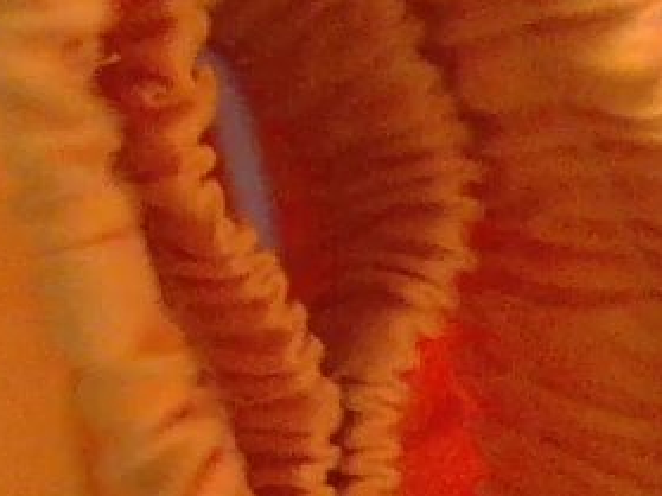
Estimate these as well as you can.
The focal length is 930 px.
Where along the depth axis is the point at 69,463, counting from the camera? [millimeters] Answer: 184 millimeters.
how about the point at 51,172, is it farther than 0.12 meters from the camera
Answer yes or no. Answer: No.
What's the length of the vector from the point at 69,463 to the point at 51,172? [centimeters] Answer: 13.5 centimeters.
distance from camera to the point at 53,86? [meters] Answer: 0.064 meters.
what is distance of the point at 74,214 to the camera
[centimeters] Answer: 6.3 centimeters.
